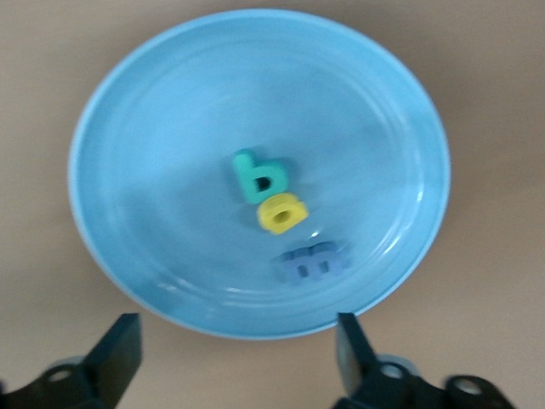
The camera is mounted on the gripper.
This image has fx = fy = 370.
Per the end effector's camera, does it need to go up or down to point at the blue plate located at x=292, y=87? up
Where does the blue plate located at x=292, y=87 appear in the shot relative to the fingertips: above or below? above
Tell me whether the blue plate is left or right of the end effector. right
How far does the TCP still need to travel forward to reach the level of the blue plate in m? 0.027 meters
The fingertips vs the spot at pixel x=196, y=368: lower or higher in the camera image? higher
